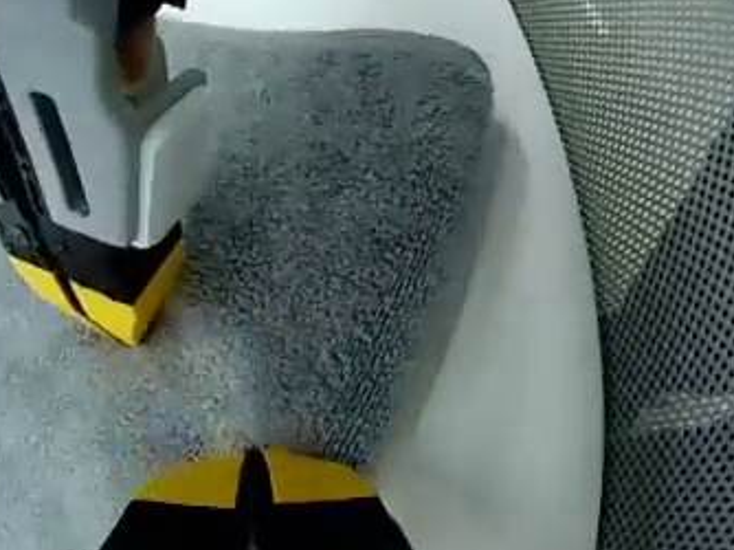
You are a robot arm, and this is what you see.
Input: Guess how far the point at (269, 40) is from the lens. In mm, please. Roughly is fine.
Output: 168
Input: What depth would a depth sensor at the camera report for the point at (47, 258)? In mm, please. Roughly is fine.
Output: 96
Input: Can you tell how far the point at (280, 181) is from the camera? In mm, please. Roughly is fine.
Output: 145
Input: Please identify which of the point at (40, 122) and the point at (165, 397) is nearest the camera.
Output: point at (40, 122)
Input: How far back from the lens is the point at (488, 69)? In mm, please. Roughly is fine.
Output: 156
